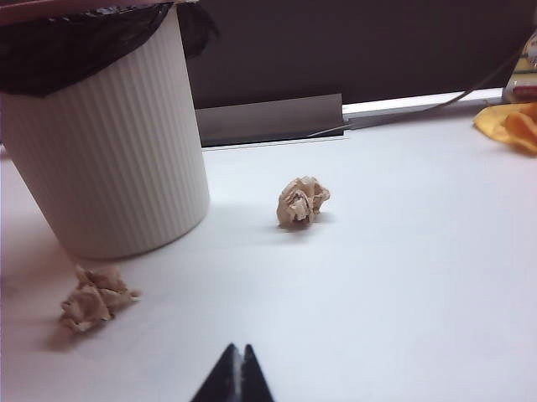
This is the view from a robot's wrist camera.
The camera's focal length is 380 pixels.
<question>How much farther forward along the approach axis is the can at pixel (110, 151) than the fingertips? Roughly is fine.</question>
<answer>27 cm.</answer>
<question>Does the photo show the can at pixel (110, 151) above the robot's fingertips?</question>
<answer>Yes.</answer>
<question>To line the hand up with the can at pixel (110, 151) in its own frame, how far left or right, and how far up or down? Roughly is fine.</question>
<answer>Left by 15 cm, then down by 7 cm.</answer>
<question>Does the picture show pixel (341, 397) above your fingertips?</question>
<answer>No.</answer>
